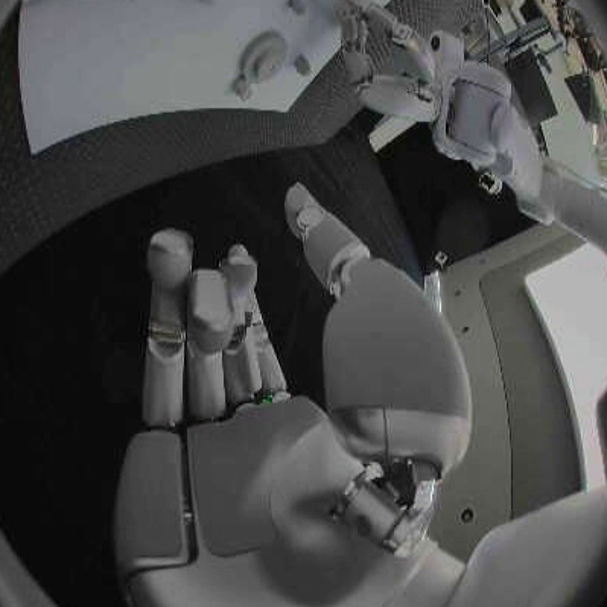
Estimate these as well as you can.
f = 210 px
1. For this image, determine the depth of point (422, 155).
2022 millimetres
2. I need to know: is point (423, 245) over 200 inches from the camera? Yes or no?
no
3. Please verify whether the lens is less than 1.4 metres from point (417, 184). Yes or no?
no
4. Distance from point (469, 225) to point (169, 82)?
3106 millimetres
